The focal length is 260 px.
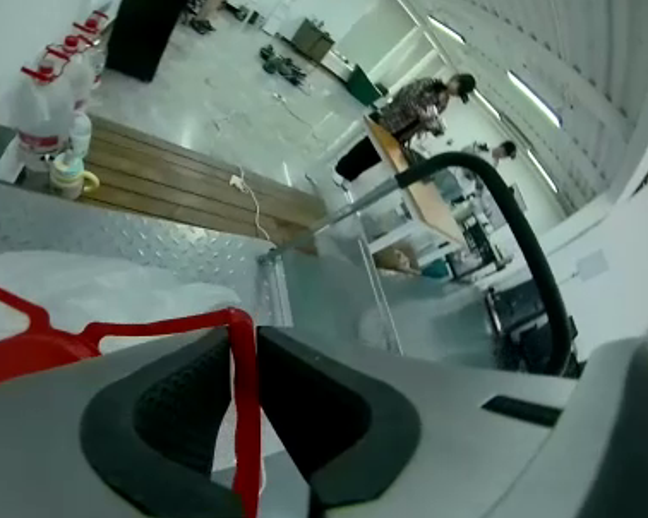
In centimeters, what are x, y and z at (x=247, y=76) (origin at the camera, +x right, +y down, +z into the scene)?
(-79.8, -217.8, 250.7)

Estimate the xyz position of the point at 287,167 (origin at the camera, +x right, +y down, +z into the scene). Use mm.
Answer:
(-295, -792, 2144)

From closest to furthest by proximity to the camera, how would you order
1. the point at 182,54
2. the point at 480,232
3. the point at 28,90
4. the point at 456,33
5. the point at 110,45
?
the point at 28,90 < the point at 110,45 < the point at 182,54 < the point at 480,232 < the point at 456,33

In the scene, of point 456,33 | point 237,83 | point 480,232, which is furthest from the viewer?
point 456,33

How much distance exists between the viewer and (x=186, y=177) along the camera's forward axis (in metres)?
1.142

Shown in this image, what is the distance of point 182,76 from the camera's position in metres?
1.635

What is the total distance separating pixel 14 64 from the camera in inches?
11.65

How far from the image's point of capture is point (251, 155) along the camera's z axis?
1844 millimetres

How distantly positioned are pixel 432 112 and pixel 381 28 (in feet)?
16.206

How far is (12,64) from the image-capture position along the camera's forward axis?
0.288 m

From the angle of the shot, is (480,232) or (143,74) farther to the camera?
(480,232)

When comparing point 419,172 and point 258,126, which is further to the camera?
point 258,126

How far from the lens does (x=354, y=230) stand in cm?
65.7

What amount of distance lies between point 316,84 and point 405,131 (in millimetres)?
3142

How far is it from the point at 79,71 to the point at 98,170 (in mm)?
443

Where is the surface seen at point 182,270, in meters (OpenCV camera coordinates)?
(-0.363, 0.041, 0.614)

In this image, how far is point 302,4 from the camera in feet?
12.477

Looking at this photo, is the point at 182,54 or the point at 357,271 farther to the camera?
the point at 182,54

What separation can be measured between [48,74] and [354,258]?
1.154 meters

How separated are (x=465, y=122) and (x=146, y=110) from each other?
22.542 feet

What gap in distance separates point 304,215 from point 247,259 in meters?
1.059

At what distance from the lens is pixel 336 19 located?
4.330 m

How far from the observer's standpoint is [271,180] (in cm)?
176.0
